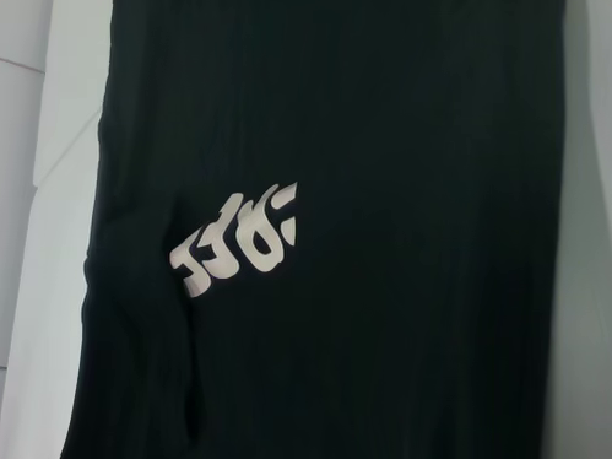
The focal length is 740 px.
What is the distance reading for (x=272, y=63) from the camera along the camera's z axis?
416 mm

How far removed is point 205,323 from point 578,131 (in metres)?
0.232

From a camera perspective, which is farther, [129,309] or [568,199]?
[129,309]

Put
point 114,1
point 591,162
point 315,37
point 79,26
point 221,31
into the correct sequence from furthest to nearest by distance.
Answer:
1. point 79,26
2. point 114,1
3. point 221,31
4. point 315,37
5. point 591,162

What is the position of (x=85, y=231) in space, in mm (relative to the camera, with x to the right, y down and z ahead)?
(-204, 2, 683)

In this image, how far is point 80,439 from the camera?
486 millimetres

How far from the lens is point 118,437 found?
0.466 metres

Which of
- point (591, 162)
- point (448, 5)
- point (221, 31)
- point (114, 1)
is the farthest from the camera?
point (114, 1)

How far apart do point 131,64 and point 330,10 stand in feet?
1.017

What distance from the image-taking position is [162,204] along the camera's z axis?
0.500 metres

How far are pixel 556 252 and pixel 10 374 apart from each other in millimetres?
700

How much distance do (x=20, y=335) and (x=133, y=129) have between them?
0.336 metres

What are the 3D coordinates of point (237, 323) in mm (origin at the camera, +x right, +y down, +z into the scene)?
(-35, 48, 380)

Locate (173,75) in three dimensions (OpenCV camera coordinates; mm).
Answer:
(-97, -113, 546)

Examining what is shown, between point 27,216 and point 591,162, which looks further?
point 27,216

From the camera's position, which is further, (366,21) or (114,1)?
(114,1)

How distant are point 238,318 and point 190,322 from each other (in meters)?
0.058

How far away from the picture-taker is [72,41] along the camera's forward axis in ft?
2.836

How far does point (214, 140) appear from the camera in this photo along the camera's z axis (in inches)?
18.19

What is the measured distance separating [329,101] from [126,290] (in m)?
0.214

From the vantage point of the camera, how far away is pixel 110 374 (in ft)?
1.588

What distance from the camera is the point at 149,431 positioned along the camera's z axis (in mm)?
438

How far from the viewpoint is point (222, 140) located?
1.482 ft
